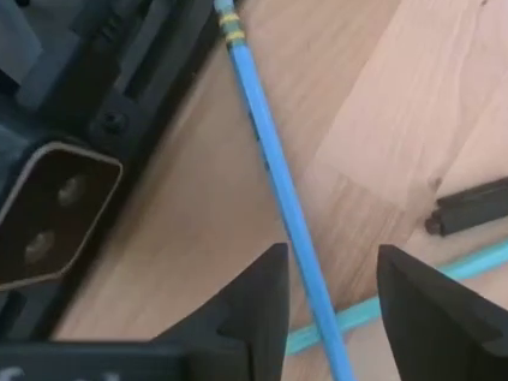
to get to the blue pencil at column 314, row 284, which way does the gripper go and how far on each axis
Left: 0.3 cm, down: 1.9 cm, forward: 2.3 cm.
